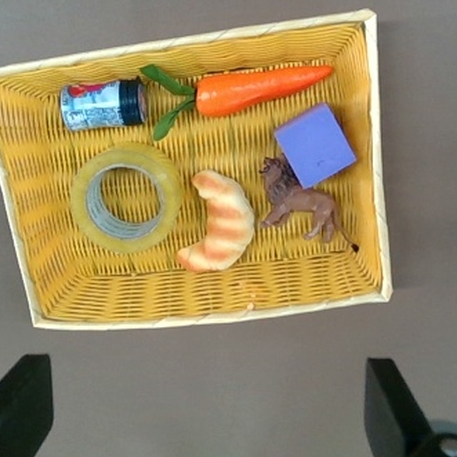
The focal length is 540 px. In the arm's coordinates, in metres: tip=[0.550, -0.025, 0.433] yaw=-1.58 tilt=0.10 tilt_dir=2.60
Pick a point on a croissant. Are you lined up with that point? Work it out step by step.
Croissant: pixel (232, 216)
Going straight down, the gripper lands at: (256, 150)
Error right in the picture ≈ -0.024 m
Error up in the picture ≈ -0.065 m
Picture right, in the arm's axes = (cos(yaw), sin(yaw)) = (cos(-1.58), sin(-1.58)) = (-0.009, -1.000)
Picture up, in the arm's axes = (-sin(yaw), cos(yaw)) = (1.000, -0.009)
Move = error right · picture right + error up · picture up = -0.024 · (-0.009, -1.000) + (-0.065) · (1.000, -0.009) = (-0.065, 0.025) m
New position = tip + move = (0.550, -0.025) + (-0.065, 0.025) = (0.485, 0.000) m
Distance to move = √((-0.065)² + 0.025²) = 0.070 m
Lined up (within 0.02 m)? 0.070 ≥ 0.02, so no
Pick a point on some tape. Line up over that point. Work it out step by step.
Tape: pixel (124, 236)
Going straight down, the gripper lands at: (256, 150)
Error right in the picture ≈ -0.141 m
Error up in the picture ≈ -0.087 m
Picture right, in the arm's axes = (cos(yaw), sin(yaw)) = (cos(-1.58), sin(-1.58)) = (-0.009, -1.000)
Picture up, in the arm's axes = (-sin(yaw), cos(yaw)) = (1.000, -0.009)
Move = error right · picture right + error up · picture up = -0.141 · (-0.009, -1.000) + (-0.087) · (1.000, -0.009) = (-0.086, 0.142) m
New position = tip + move = (0.550, -0.025) + (-0.086, 0.142) = (0.464, 0.117) m
Distance to move = √((-0.086)² + 0.142²) = 0.166 m
Lined up already (within 0.02 m)? 0.166 ≥ 0.02, so no
